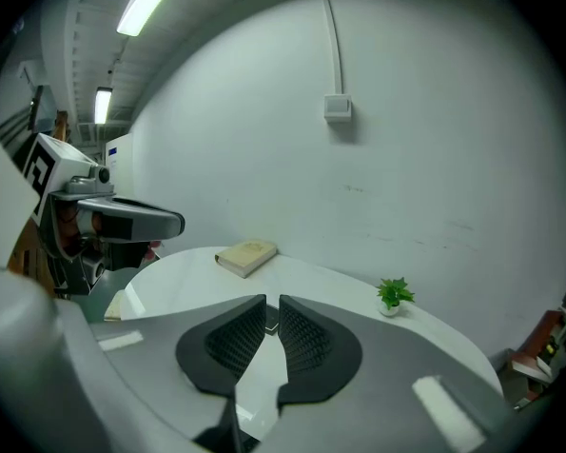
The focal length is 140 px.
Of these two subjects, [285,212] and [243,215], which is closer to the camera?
[285,212]

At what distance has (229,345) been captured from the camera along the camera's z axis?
0.196 feet

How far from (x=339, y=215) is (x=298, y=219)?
16.0 centimetres

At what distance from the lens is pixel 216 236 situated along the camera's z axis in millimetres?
839

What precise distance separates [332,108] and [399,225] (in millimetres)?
441

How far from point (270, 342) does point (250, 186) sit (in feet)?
1.93

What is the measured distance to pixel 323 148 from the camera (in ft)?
1.53

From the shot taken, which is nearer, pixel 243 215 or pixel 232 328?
pixel 232 328

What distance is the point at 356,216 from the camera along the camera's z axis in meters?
0.48

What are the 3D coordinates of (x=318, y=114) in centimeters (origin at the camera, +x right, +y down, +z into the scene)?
(12.9, -40.0, 43.7)

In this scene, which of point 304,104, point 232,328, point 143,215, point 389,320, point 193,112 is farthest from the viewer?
point 193,112

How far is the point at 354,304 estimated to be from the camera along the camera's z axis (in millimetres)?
378

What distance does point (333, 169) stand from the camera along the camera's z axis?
471mm

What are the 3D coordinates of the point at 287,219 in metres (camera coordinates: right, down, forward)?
(0.020, -0.030, 0.597)

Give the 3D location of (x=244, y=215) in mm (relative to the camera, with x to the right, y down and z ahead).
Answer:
(-187, -54, 694)

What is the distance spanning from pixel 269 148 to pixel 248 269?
0.48 m

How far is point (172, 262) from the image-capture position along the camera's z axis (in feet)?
1.65

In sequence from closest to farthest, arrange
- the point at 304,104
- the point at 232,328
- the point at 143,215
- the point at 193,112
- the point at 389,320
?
the point at 232,328 < the point at 143,215 < the point at 389,320 < the point at 304,104 < the point at 193,112

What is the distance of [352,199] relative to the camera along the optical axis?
46.8cm

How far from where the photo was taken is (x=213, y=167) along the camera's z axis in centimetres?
71.7

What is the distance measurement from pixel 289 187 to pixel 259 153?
0.20 m

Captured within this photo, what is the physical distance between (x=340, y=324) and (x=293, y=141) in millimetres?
575

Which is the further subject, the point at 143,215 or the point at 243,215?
the point at 243,215
